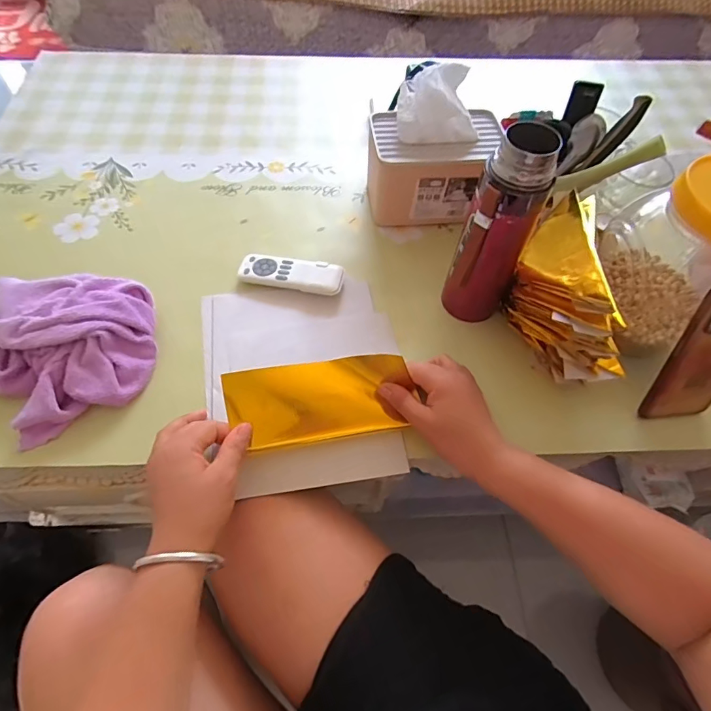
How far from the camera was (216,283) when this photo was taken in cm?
54.8

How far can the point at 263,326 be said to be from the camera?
520 millimetres

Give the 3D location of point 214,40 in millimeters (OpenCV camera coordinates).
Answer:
(-364, -811, 1144)

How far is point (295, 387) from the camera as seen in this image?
1.455ft

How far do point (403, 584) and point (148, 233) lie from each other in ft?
1.714

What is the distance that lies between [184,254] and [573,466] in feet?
1.740

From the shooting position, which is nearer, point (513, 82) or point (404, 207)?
point (404, 207)

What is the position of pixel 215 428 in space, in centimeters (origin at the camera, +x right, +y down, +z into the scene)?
(-12.7, 6.6, 40.4)

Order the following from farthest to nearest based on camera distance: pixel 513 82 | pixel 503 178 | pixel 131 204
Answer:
pixel 513 82, pixel 131 204, pixel 503 178

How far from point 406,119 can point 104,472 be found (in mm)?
523

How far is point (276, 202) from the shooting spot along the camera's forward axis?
24.67 inches

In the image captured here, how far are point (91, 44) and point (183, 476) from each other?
131.9cm

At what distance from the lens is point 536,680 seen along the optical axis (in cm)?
40.1

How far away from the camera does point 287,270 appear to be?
1.791ft

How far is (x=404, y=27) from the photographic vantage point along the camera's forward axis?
114.0 centimetres

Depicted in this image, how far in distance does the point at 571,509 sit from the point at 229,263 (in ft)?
1.511

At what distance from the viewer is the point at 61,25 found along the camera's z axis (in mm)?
1123

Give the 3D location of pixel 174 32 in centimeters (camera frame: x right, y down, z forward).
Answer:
(-46.0, -82.3, 113.4)

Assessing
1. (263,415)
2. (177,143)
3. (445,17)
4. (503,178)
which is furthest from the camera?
(445,17)

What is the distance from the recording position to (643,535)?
33.5 cm

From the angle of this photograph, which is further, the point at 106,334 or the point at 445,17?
the point at 445,17

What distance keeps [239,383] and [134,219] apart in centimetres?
33.6

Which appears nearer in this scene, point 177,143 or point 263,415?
point 263,415
